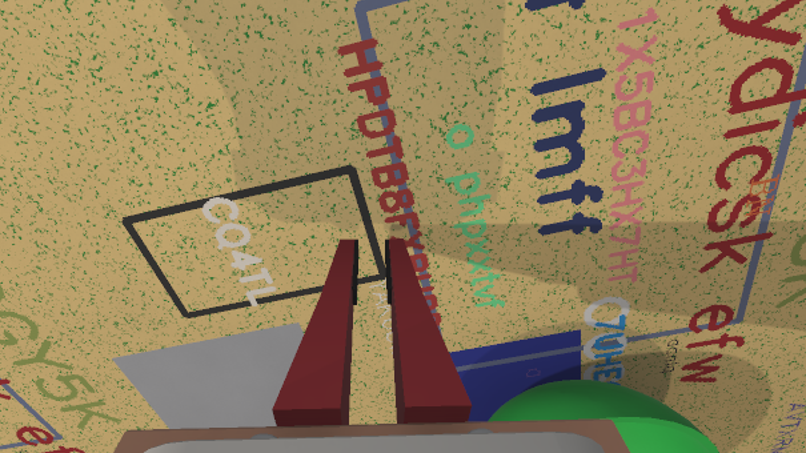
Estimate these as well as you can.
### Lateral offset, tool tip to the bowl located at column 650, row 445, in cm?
12.6 centimetres right

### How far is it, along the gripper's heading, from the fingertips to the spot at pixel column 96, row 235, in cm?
1.1 centimetres

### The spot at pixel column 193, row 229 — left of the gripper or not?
Yes

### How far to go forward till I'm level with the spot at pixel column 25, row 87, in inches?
0.6 inches

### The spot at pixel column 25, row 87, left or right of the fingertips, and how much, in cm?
10.1 centimetres left

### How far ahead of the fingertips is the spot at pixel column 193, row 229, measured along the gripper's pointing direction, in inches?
0.4 inches

